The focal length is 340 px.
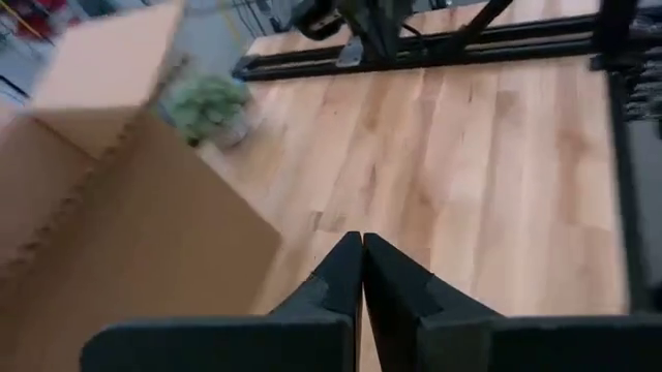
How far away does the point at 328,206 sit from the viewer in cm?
52.1

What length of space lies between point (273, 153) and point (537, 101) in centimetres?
44.5

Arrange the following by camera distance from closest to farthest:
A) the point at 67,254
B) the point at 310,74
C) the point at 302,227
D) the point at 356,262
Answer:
the point at 356,262, the point at 67,254, the point at 302,227, the point at 310,74

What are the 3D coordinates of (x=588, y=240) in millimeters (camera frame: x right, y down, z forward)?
(287, 57, 374)

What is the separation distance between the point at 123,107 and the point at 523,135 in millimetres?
498

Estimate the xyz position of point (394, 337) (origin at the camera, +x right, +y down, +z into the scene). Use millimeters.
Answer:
(13, 32, 71)

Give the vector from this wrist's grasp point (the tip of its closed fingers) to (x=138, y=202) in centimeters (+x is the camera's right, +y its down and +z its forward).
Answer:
(-19.3, -0.7, 20.1)

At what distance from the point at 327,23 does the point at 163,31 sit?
18.3cm

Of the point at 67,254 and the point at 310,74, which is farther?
the point at 310,74

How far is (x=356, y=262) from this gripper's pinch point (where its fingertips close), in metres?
0.03

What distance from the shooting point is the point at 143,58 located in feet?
1.14

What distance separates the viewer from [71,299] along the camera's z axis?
274mm

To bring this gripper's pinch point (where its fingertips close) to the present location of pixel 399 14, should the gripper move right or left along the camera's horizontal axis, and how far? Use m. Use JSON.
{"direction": "right", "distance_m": 0.061}

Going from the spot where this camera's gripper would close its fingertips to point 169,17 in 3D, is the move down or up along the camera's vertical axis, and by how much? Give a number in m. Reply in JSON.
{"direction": "up", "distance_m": 0.209}

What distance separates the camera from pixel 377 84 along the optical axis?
643 millimetres

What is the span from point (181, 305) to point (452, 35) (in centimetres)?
63.1

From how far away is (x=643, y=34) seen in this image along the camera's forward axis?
1.492 ft

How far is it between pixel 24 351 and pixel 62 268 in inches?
2.53

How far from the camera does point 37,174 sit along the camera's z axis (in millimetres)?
425

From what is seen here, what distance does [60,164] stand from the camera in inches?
17.56

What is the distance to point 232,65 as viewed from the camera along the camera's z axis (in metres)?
0.86

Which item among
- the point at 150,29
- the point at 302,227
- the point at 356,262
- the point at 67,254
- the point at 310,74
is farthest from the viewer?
the point at 310,74

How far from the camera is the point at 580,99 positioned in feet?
1.56

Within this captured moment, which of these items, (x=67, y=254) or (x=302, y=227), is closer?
(x=67, y=254)

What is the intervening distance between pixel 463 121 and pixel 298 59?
1.396 feet

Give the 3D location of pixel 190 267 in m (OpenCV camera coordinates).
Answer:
(-0.159, 0.086, 0.371)
